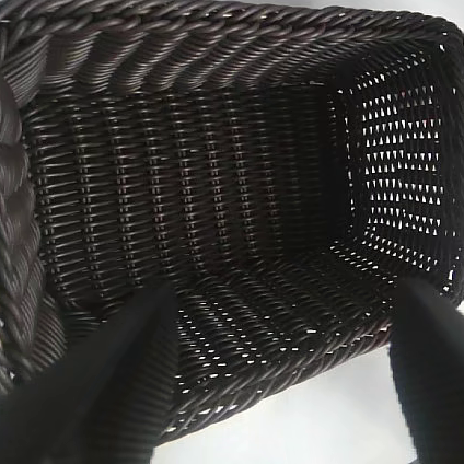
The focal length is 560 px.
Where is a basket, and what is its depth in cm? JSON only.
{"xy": [267, 160], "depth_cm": 38.5}
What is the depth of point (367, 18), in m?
0.301
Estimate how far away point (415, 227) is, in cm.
39.4
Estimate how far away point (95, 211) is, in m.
0.322
